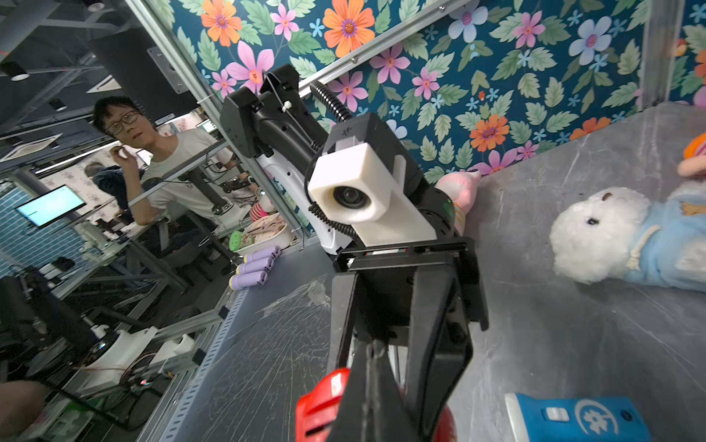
In this image, which is closer: point x=150, y=382 or point x=424, y=39?
A) point x=150, y=382 B) point x=424, y=39

B

Estimate depth: point x=385, y=297.
A) 17 cm B) 9 cm

A

Looking at this photo, what's the depth of point x=631, y=294?
A) 32 cm B) 48 cm

A

Which is closer to where the photo was taken from, point x=632, y=146 or point x=224, y=325?
A) point x=632, y=146 B) point x=224, y=325

A

What's the depth to point x=425, y=70?
A) 37 cm B) 58 cm C) 23 cm D) 15 cm

B

What is the direct line distance between point x=425, y=70 and point x=424, y=39?
A) 6 cm B) 3 cm

A

